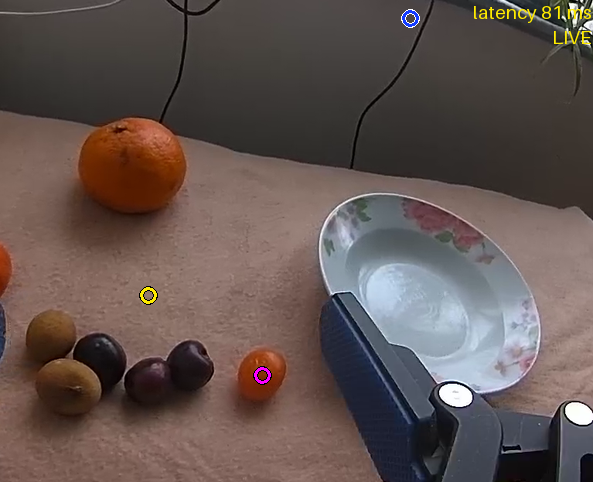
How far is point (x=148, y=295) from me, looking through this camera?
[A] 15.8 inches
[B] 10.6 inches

[B]

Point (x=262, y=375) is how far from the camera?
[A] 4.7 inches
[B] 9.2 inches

[B]

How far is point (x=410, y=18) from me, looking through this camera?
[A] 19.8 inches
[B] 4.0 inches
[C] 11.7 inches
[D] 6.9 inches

[A]

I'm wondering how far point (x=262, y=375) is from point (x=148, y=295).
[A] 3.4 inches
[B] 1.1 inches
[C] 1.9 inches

[A]

